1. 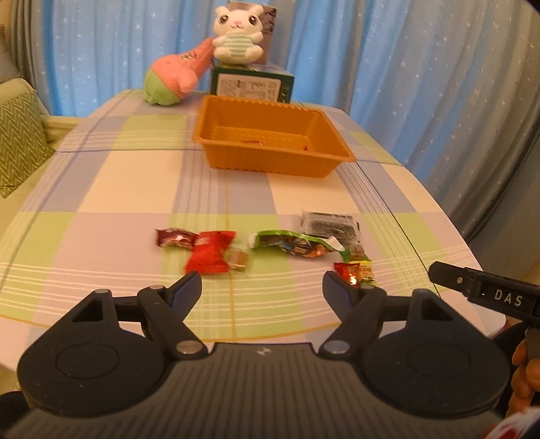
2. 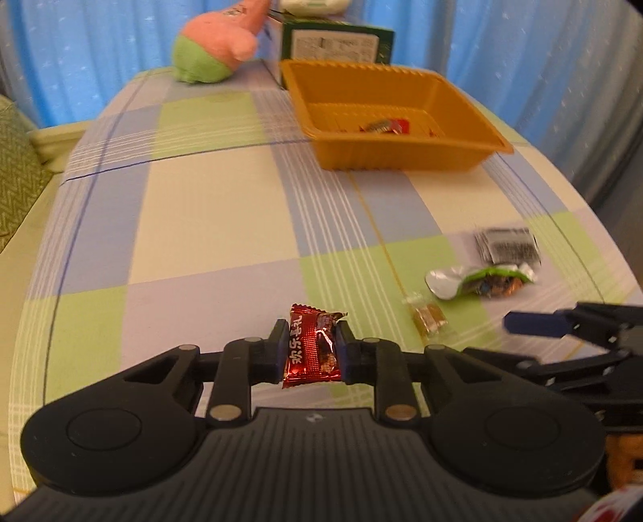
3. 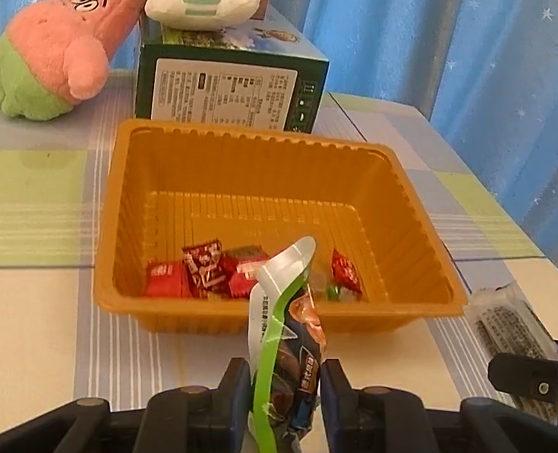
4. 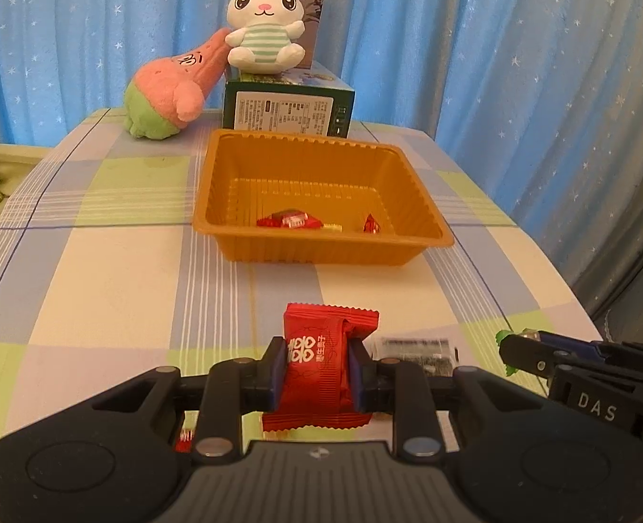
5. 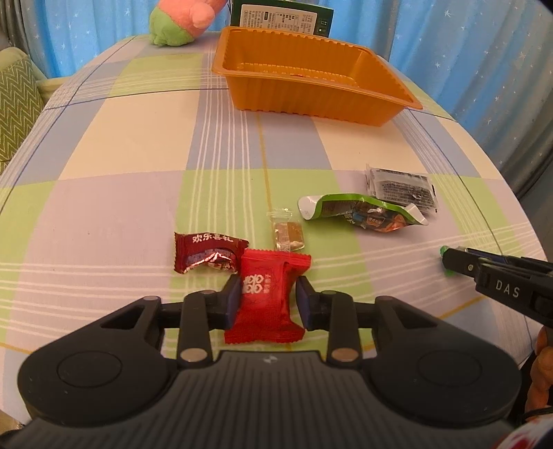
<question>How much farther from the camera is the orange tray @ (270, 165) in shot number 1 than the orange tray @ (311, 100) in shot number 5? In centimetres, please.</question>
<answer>12.6 cm</answer>
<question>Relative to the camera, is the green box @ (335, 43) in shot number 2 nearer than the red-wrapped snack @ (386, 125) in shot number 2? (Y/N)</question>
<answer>N</answer>
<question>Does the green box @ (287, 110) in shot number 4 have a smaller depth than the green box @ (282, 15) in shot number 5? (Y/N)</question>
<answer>N</answer>
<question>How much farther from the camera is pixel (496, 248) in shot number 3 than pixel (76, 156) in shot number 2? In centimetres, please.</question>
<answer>21.3 cm</answer>
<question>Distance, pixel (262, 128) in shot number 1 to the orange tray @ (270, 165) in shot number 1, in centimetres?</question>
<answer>approximately 17.0 cm</answer>
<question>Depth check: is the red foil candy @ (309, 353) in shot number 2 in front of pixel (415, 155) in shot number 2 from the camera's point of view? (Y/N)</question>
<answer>Y</answer>
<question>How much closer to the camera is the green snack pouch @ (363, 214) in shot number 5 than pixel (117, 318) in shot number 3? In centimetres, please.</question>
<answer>13.7 cm</answer>
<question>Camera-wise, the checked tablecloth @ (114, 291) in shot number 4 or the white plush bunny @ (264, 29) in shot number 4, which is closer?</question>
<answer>the checked tablecloth</answer>
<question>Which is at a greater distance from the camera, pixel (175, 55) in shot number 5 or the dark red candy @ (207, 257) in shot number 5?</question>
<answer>pixel (175, 55) in shot number 5</answer>
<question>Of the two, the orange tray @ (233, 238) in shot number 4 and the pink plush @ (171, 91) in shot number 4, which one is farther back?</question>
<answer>the pink plush</answer>
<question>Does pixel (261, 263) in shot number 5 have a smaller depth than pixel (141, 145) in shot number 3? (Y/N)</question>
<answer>Y</answer>
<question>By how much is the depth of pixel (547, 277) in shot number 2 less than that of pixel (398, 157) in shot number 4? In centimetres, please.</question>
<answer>22.4 cm</answer>
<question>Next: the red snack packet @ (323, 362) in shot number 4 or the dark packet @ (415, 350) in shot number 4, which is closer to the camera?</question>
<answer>the red snack packet</answer>
